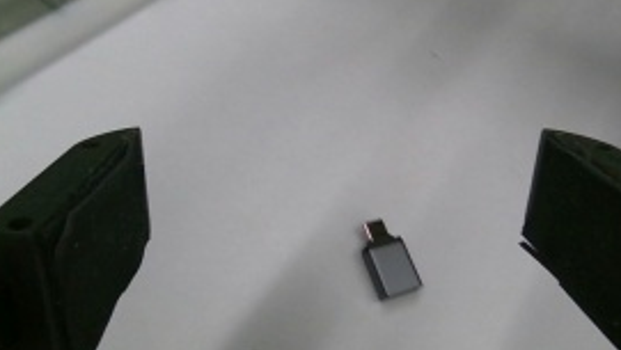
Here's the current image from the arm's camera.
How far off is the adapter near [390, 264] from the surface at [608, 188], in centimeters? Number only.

9.1

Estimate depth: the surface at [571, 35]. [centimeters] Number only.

26.2

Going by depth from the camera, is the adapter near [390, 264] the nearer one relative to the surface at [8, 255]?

No.

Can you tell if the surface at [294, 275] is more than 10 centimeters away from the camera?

Yes.

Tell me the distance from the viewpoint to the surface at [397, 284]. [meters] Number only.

0.164

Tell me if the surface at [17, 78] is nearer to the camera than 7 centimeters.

No.

